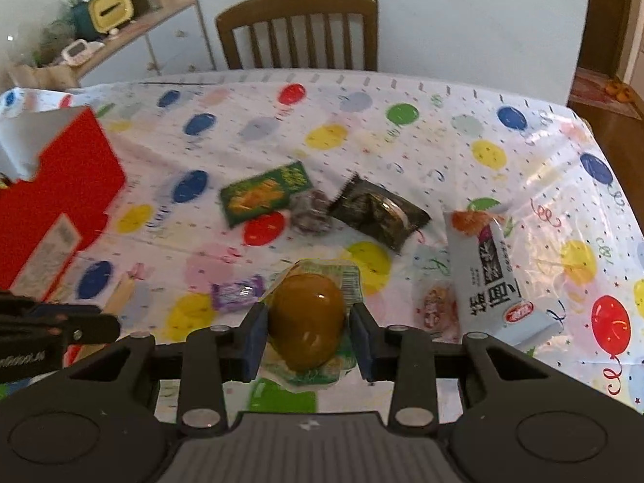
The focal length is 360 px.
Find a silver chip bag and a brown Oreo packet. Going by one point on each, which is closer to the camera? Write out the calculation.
Silver chip bag: at (491, 303), depth: about 20.1 cm
Brown Oreo packet: at (369, 209), depth: about 28.4 cm
Depths: 20.1 < 28.4
Closer to the camera: silver chip bag
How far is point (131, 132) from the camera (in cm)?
47.4
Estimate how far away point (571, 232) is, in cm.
26.6
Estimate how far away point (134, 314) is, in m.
0.268
